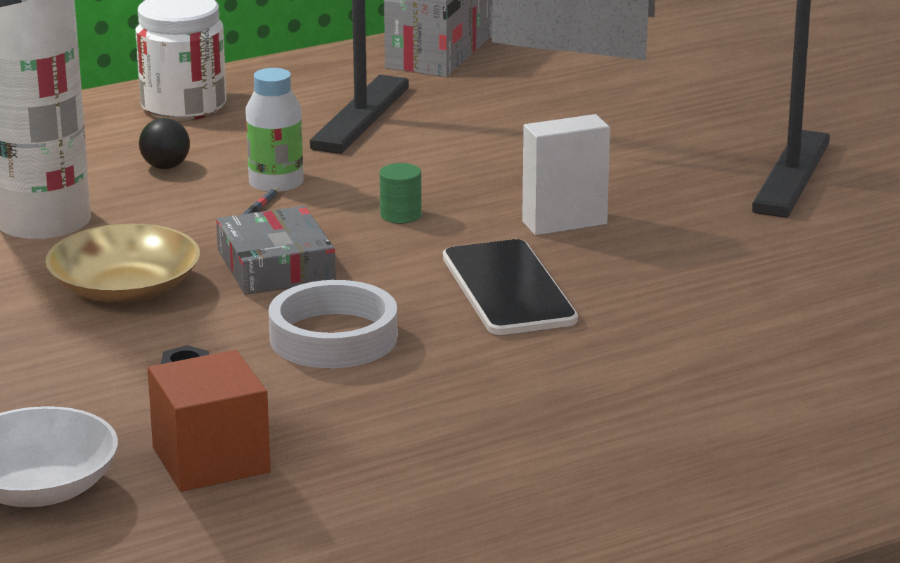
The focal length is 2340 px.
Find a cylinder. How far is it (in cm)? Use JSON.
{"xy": [400, 193], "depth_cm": 186.2}
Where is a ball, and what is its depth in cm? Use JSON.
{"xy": [164, 143], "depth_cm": 194.6}
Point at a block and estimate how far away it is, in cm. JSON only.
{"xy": [209, 419], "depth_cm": 149.4}
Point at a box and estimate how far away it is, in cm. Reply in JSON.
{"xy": [565, 174], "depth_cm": 183.8}
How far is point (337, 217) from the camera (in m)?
1.886
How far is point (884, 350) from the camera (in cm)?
167.9
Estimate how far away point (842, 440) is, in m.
1.566
